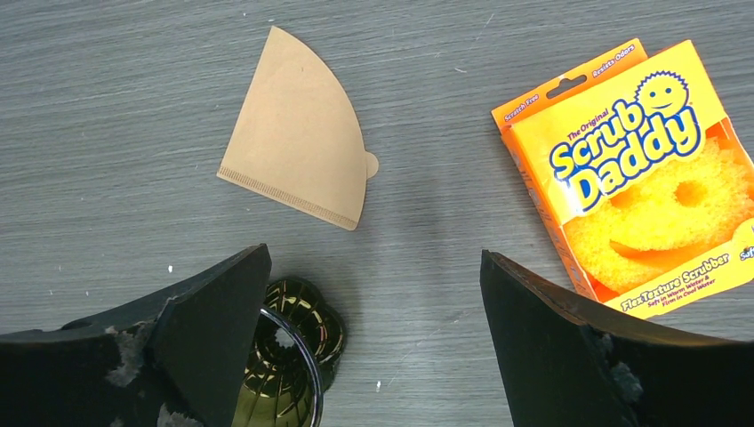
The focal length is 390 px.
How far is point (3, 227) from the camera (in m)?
0.326
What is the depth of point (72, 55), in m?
0.308
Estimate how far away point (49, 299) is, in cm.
32.3
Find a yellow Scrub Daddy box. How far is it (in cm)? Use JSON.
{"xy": [632, 160], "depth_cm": 21.2}
